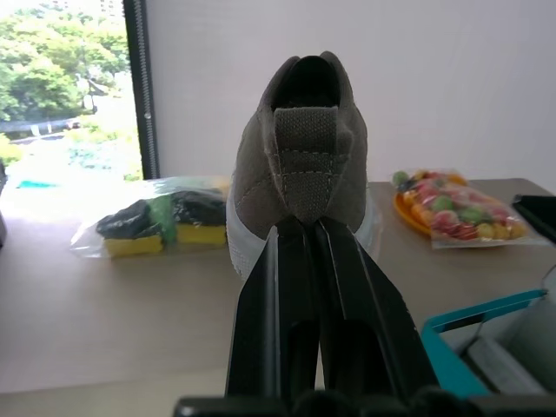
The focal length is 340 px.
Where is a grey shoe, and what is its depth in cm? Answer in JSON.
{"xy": [301, 154], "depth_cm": 9.3}
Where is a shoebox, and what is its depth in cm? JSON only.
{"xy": [491, 347], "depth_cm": 29.4}
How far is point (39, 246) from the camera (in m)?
0.445
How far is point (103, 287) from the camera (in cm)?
39.1
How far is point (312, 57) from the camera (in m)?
0.120
